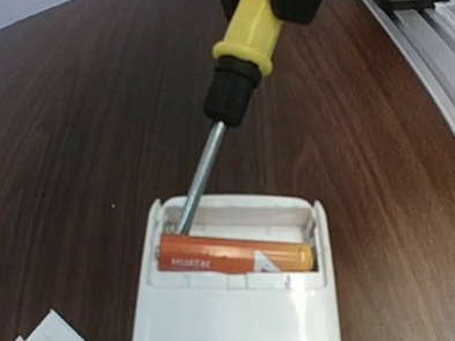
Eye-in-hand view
(1) Find the distance between the orange battery @ (235,255) and the camera. Roughly is fine.
Solution: Approximately 104 mm.
(2) the depth at the surface at (80,207)? Roughly is fine.
Solution: Approximately 216 mm.
(3) Let me know the depth of the surface at (189,255). Roughly is fine.
Solution: Approximately 104 mm.
(4) What's the depth to the surface at (112,45)? Roughly is fine.
Solution: Approximately 361 mm.
(5) Let me check the distance from the surface at (189,255) to the orange battery @ (235,255). Roughly is fine.
Solution: Approximately 12 mm.
(6) Which is closest to the camera between the surface at (245,174) and the surface at (301,82)?
Solution: The surface at (245,174).
(7) Estimate the distance that separates the surface at (340,121) and the surface at (301,82). Roughly is fine.
Solution: Approximately 49 mm.
(8) How much distance separates the camera from the surface at (340,121)? Roughly is fine.
Solution: Approximately 219 mm.
